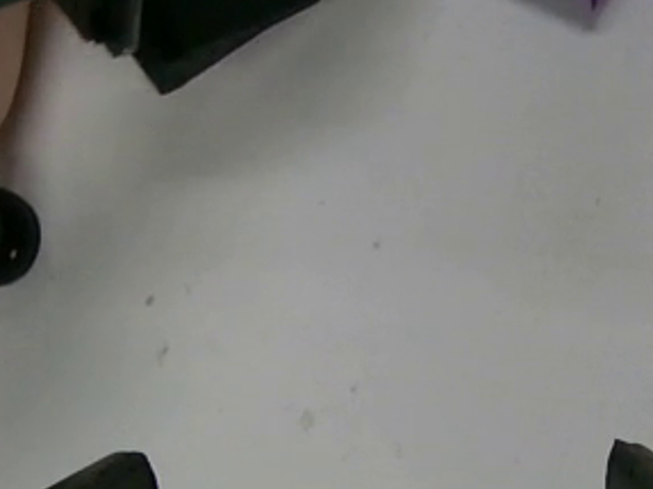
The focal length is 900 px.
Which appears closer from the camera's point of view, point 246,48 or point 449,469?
point 449,469

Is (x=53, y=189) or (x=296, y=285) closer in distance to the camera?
(x=296, y=285)

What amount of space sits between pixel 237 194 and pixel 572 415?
188 millimetres

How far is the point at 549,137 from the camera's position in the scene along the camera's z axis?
0.355 m

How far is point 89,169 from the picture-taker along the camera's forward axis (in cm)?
48.6

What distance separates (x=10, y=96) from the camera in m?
0.494

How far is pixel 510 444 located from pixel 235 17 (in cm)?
20.3

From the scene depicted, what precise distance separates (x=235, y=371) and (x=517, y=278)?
14.3 centimetres

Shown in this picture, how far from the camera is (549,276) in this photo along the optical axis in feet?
1.140

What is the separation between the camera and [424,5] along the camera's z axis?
1.287 ft

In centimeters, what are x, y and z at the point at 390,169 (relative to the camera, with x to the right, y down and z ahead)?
(2.8, -3.2, 39.1)

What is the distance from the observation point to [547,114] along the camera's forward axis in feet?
1.170

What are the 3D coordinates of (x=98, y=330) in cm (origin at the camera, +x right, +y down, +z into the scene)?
(-11.6, 4.5, 47.0)

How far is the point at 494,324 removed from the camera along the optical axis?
1.170 ft

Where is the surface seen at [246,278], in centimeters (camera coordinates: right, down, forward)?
(-3.6, 1.7, 42.4)

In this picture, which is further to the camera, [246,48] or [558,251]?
[246,48]

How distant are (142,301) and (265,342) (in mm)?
78

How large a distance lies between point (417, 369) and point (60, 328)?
0.690 ft

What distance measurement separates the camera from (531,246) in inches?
13.90

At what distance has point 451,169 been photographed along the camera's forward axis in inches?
14.80

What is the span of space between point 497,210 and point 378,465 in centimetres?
11.8
